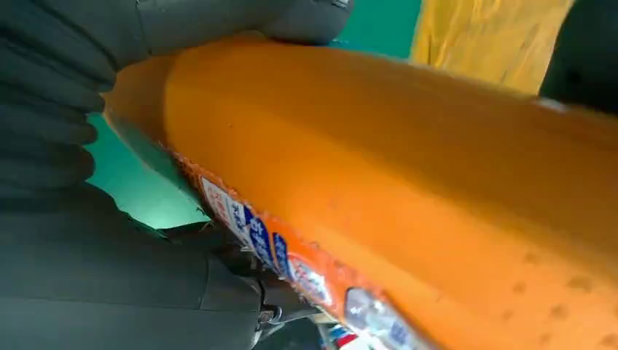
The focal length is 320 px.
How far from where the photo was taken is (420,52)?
0.39m

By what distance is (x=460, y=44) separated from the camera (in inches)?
15.78

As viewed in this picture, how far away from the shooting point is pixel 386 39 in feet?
1.18

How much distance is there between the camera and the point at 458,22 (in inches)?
14.74

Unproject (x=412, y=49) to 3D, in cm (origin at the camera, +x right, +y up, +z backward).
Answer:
(12.8, 15.8, -38.6)

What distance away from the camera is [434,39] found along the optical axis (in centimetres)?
38.2

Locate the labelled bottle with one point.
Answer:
[408, 183]

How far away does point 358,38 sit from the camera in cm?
34.3

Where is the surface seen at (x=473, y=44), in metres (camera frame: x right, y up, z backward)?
(0.211, 0.171, -0.401)

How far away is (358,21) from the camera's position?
328mm

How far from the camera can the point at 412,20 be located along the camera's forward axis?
0.35 m
